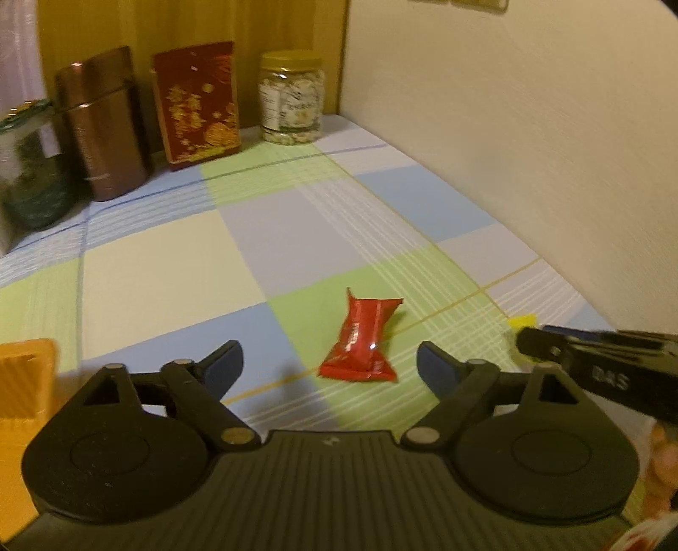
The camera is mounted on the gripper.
Give me the depth of the checked cloth at (178, 254). Answer in millimeters.
=> Approx. 278 mm.
Give me the depth of the red snack packet at (361, 339). Answer in millimeters.
=> Approx. 199 mm.
Give me the depth of point (407, 20). Answer in millimeters.
=> Approx. 340 mm.
Give me the depth of point (145, 384). Answer in millimeters.
=> Approx. 82 mm.
Give me the depth of point (98, 327). Answer in millimeters.
=> Approx. 213 mm.
Give me the depth of point (70, 375). Answer in millimeters.
=> Approx. 177 mm.
What's the 3D distance point (145, 384) to the red snack packet at (361, 339), in millimeters?
=> Approx. 141 mm.
For this image, determine the depth of point (379, 28). Answer in millimeters.
=> Approx. 391 mm.
